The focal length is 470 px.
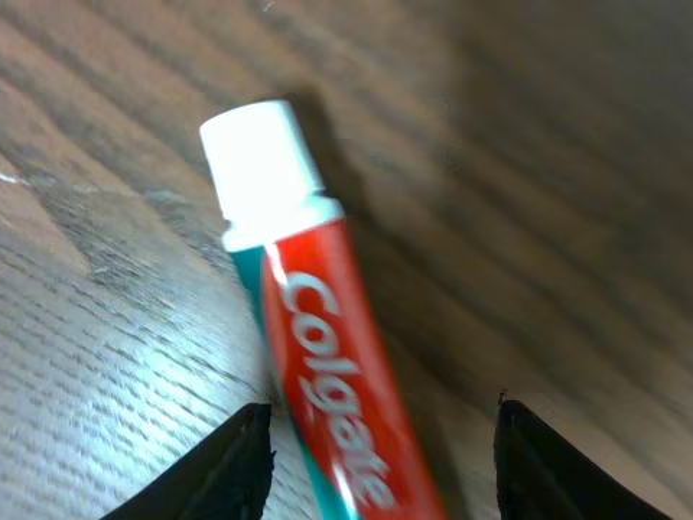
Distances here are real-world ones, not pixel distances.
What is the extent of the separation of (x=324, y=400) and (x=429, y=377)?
0.031 meters

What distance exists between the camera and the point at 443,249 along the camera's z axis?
10.3cm

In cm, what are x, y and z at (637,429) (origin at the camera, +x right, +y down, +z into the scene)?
(6.9, 4.1, 10.7)

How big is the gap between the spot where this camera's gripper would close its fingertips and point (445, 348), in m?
0.025

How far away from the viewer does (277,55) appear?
0.325 ft

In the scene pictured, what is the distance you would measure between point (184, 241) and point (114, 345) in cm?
2.8

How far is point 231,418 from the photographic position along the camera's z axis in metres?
0.087

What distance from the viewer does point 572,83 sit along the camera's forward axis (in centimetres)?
10.0

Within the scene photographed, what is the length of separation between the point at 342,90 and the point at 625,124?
63 millimetres

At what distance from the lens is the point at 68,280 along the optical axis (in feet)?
0.339

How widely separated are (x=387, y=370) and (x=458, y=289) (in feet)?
0.087

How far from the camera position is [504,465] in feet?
0.234

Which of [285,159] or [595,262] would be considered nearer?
[285,159]

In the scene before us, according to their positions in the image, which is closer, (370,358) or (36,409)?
(370,358)

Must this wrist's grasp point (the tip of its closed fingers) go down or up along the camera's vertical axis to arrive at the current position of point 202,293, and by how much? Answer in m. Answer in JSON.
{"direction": "up", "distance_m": 0.027}

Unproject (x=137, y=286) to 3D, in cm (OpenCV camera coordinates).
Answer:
(-4.5, 0.6, 10.3)

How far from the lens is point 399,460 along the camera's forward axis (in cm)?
8.8

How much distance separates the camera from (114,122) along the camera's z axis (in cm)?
10.0

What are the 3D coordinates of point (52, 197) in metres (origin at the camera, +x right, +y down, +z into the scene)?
(-0.062, -0.013, 0.102)

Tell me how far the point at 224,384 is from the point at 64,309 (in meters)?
0.038

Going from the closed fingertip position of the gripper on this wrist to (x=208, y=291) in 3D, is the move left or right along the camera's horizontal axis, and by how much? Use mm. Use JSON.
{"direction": "left", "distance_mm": 34}

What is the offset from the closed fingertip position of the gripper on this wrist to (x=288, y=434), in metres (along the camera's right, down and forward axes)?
(-0.018, 0.005, 0.012)

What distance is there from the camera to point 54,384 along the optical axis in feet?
0.346

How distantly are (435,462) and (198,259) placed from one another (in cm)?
7.1
